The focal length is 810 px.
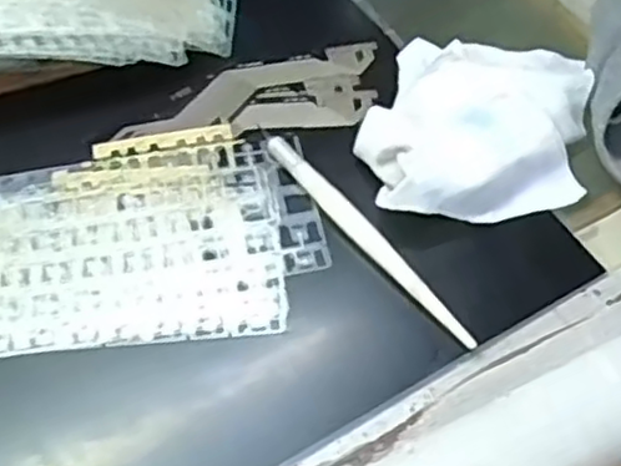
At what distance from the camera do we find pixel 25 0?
1.214 ft

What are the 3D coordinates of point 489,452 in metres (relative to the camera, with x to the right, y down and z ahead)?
(0.065, 0.081, 0.294)

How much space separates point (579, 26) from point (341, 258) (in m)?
0.200

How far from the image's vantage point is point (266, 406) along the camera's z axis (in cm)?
31.2

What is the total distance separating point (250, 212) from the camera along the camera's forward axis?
1.182 ft

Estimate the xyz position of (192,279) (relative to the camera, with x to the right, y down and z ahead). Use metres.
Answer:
(-0.049, 0.019, 0.341)

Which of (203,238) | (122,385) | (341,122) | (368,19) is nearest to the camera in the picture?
(122,385)

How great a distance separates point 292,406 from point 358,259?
0.228 ft

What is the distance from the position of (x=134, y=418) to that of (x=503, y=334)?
0.148 meters

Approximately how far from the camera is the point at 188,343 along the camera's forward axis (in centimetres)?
32.5

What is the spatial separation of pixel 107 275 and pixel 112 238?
0.72 inches

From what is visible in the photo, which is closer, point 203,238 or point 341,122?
point 203,238

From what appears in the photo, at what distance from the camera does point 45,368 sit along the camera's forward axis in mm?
323

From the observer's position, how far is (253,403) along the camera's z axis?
313mm

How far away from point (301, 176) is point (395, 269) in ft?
0.209

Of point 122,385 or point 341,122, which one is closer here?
point 122,385

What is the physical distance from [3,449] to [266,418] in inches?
3.85

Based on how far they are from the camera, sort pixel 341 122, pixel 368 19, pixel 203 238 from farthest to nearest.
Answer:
pixel 368 19 → pixel 341 122 → pixel 203 238

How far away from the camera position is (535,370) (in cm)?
31.6

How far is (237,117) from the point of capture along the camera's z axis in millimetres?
393

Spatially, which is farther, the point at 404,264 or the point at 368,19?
the point at 368,19

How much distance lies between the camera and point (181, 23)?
399 millimetres

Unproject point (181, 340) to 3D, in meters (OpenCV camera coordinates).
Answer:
(-0.051, 0.043, 0.326)
